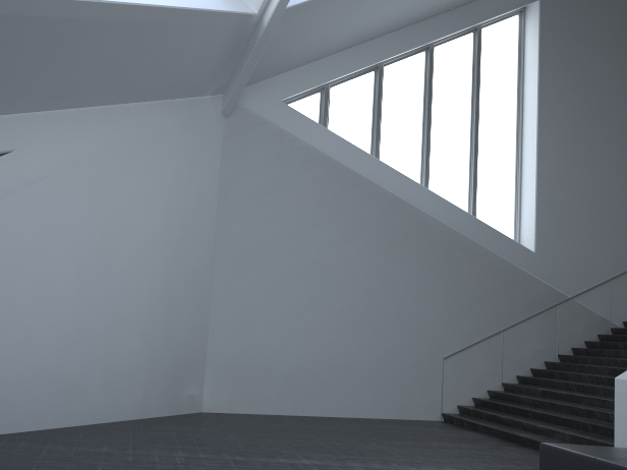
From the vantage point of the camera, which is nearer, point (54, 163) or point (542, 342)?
point (54, 163)

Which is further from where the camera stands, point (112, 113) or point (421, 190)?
point (421, 190)

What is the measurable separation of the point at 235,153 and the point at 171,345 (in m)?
4.04

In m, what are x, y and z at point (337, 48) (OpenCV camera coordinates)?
(0.49, -3.81, 18.37)

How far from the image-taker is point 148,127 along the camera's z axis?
47.9 ft

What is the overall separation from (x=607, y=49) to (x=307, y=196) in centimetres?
894

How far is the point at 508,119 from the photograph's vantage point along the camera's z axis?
69.7 ft

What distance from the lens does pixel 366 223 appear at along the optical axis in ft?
60.9

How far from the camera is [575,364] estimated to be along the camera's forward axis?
19.0 meters

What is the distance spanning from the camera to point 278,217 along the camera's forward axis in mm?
17639

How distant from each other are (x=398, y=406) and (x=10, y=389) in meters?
9.16

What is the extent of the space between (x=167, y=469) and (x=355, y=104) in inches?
445

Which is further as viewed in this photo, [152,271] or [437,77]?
[437,77]

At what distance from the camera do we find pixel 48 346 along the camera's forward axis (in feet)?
40.1

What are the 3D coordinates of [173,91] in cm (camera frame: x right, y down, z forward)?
(-239, -247, 1523)

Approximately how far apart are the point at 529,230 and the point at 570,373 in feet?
12.0

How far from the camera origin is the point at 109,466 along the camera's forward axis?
958cm

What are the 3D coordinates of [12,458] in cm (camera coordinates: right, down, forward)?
(-322, 239, 955)

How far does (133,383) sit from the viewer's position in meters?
14.4

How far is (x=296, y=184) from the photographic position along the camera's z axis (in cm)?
1787

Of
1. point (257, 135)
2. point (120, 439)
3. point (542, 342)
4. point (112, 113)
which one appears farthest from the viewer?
point (542, 342)

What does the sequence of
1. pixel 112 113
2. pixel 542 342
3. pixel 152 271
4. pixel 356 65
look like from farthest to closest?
pixel 542 342, pixel 356 65, pixel 152 271, pixel 112 113

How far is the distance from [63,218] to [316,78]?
741 centimetres
